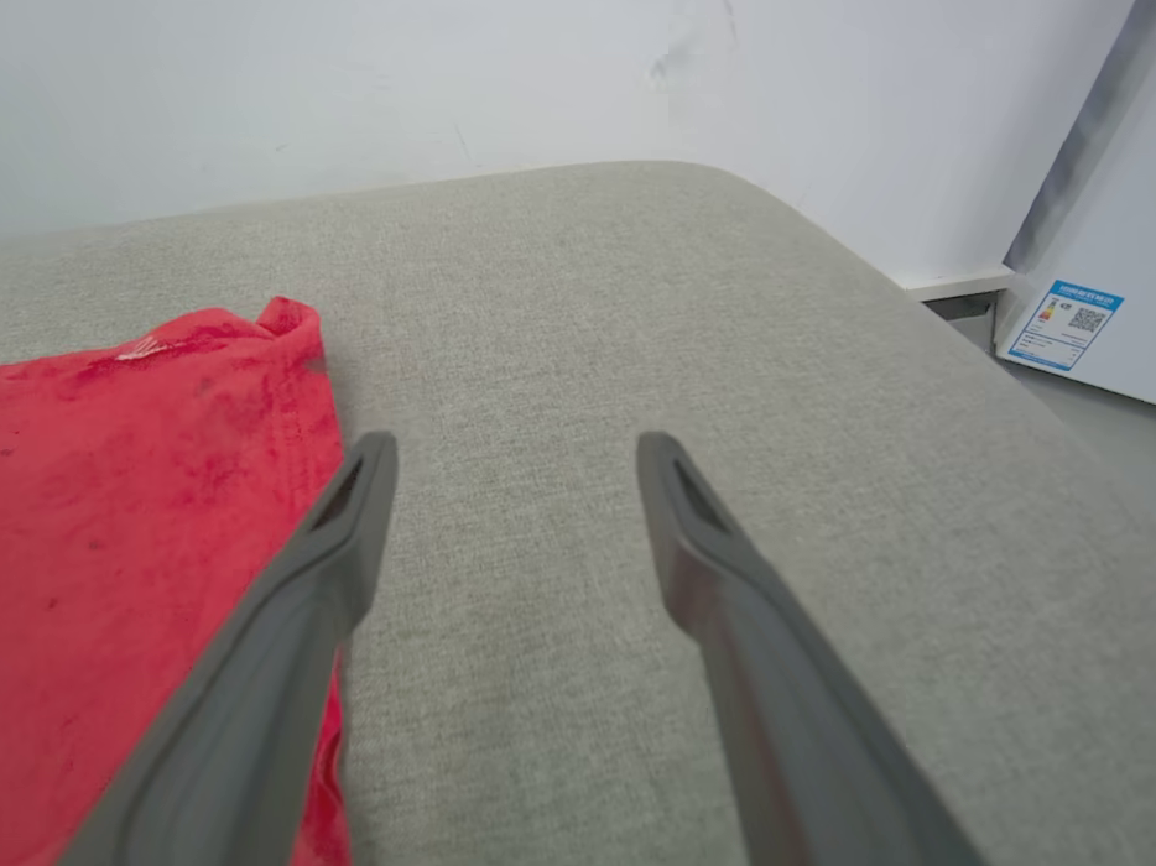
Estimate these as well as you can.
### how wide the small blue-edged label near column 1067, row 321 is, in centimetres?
That'd be about 7.6 centimetres.

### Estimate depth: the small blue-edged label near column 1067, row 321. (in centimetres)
Around 69.7 centimetres.

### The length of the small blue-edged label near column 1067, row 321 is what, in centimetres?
10.8 centimetres, roughly.

